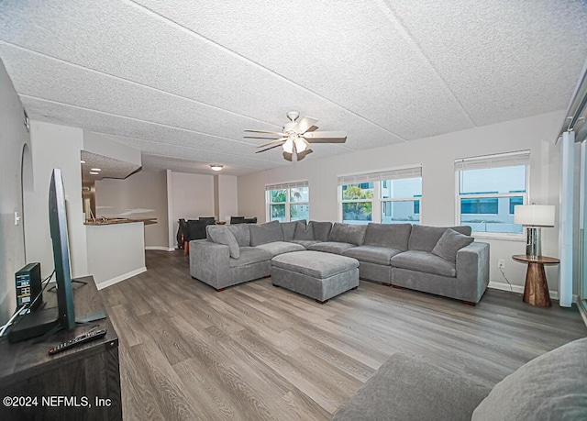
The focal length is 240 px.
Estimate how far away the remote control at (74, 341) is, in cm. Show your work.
Edge pixels: (48, 351), (106, 330)
Real span parallel to the image plane ≈ 28.8 cm
Span in the image = √((106 − 48)² + (351 − 330)²) = 62 px
Distance = focal length × real span / span in the image = 240 × 28.8 / 62 = 111.5 cm
